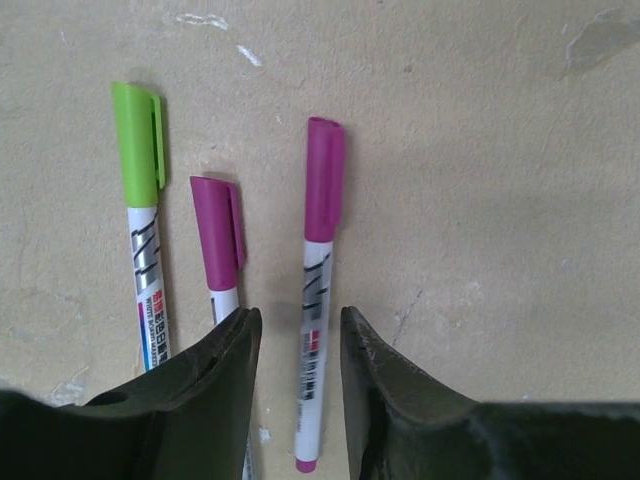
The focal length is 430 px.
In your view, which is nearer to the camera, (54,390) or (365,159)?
(365,159)

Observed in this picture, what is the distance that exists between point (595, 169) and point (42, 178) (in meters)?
0.200

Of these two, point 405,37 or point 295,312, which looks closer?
point 405,37

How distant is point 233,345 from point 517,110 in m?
0.119

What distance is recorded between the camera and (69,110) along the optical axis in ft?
0.504

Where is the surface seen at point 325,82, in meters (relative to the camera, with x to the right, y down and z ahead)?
(0.002, -0.053, 0.147)

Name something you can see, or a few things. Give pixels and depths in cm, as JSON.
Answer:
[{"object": "green cap", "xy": [139, 144], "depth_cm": 14.6}]

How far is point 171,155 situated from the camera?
156 millimetres

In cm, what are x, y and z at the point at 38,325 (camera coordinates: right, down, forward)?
(-11.6, 3.5, 17.6)

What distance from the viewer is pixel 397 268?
0.162m

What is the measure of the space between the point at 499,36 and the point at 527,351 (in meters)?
0.116

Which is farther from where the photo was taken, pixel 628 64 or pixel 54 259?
pixel 54 259

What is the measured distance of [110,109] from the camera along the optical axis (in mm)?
153

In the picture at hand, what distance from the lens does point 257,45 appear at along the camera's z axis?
0.145 metres

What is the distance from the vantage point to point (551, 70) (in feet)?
0.465

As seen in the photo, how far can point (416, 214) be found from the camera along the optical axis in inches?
6.15

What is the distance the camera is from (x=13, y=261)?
6.68 inches

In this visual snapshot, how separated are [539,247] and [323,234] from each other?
3.13 inches
